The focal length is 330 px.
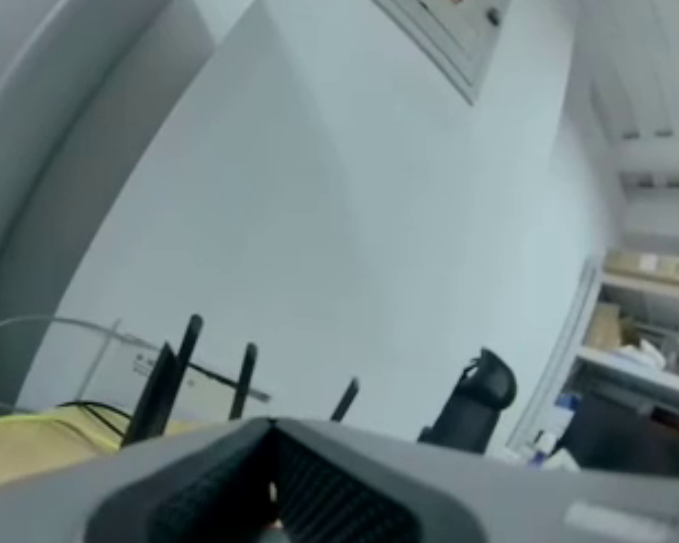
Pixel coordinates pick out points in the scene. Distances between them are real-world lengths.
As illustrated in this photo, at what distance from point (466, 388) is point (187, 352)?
3.025ft

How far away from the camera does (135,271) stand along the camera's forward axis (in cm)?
40.6

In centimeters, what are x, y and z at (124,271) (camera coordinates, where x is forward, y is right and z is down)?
(39.8, -29.8, 0.2)

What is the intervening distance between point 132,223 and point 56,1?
0.33 meters

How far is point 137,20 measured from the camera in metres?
0.37

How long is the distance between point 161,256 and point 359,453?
0.43 metres

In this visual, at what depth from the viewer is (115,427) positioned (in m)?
0.31

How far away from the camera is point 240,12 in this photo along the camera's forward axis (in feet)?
1.83

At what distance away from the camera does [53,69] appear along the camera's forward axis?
168 mm

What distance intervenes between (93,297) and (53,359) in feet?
0.38

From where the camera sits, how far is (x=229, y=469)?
78mm

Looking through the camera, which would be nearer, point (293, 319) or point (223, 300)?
point (223, 300)

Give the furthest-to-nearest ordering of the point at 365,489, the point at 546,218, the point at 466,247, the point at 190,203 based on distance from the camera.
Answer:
the point at 546,218 > the point at 466,247 > the point at 190,203 > the point at 365,489

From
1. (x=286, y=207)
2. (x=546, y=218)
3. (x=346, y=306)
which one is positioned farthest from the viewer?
(x=546, y=218)

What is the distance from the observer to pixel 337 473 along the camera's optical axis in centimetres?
7.7

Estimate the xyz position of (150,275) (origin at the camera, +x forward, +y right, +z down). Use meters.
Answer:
(0.419, -0.266, 0.008)

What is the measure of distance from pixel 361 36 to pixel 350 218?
0.33 metres

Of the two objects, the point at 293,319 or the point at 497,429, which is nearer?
the point at 293,319

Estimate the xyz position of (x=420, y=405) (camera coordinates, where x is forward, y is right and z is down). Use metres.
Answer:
(0.765, 0.196, 0.309)

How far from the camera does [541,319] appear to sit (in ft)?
4.36

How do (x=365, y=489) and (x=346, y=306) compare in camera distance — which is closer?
(x=365, y=489)

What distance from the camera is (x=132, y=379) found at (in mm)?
418

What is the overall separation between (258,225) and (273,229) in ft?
0.09
